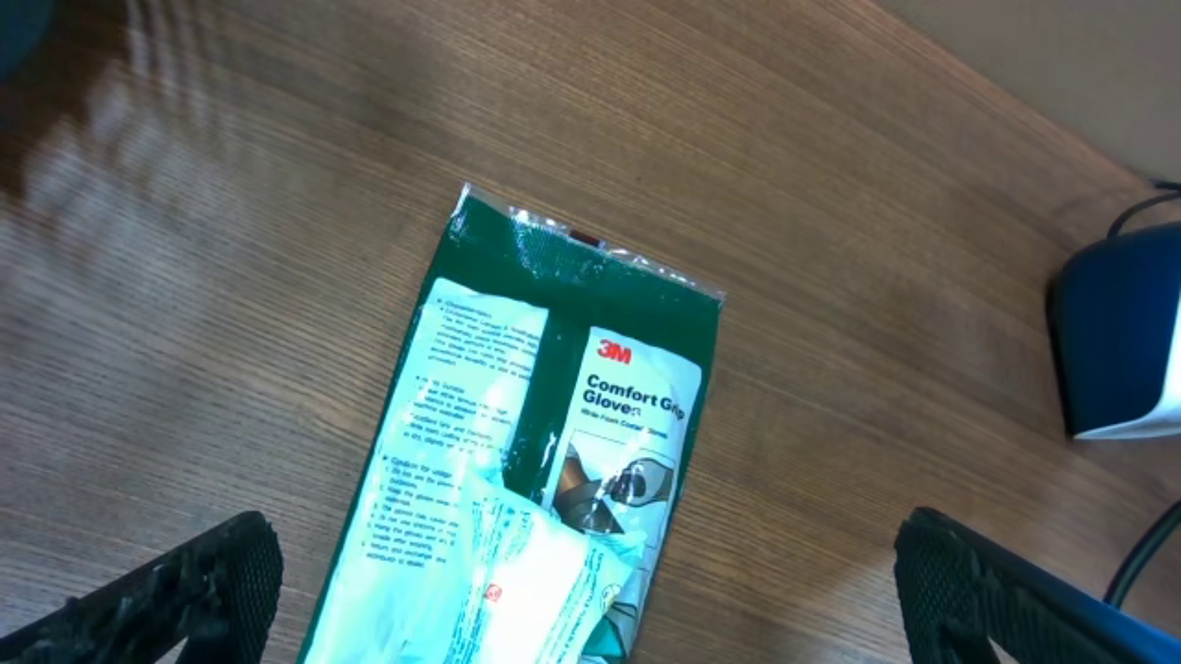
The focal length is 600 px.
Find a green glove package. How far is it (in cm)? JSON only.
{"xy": [519, 489], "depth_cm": 24.3}
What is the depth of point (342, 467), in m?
0.24
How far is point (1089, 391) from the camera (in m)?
0.34
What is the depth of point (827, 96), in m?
0.36
